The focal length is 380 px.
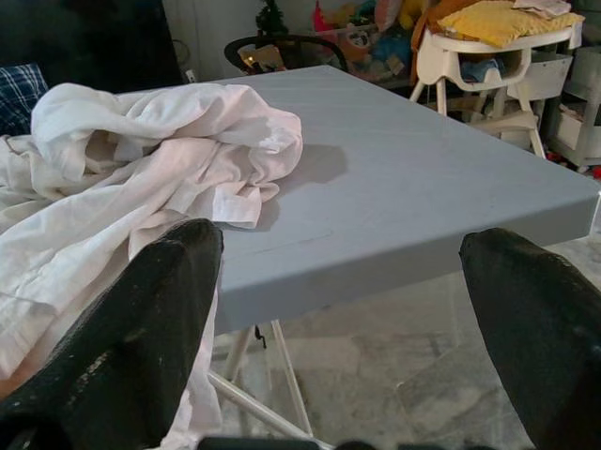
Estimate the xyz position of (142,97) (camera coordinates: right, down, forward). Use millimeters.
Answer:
(-159, -124, 382)

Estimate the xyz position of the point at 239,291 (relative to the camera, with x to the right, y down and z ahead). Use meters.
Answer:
(-0.043, 0.050, 0.269)

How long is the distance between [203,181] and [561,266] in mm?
301

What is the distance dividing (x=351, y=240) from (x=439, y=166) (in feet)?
0.52

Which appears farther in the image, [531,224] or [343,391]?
[343,391]

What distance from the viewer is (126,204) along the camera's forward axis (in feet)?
0.96

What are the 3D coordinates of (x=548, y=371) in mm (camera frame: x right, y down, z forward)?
(44, 27, 67)

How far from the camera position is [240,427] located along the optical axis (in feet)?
2.99

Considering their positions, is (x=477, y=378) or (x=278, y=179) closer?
(x=278, y=179)

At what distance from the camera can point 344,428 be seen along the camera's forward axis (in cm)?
88.4

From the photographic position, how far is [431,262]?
30.2cm

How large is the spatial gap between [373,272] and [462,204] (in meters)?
0.11

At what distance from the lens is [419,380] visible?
96.7 centimetres

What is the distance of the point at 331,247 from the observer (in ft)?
0.97

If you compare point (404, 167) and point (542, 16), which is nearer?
point (404, 167)

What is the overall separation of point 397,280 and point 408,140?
0.23 m

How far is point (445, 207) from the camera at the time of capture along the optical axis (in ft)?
1.07

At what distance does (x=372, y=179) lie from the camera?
38.5 cm

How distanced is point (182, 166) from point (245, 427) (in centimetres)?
79.6

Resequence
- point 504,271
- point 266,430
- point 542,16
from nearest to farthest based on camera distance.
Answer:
point 504,271 → point 266,430 → point 542,16

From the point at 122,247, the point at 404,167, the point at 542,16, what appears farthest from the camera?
the point at 542,16

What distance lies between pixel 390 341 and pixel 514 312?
3.504ft

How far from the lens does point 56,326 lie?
0.24 metres
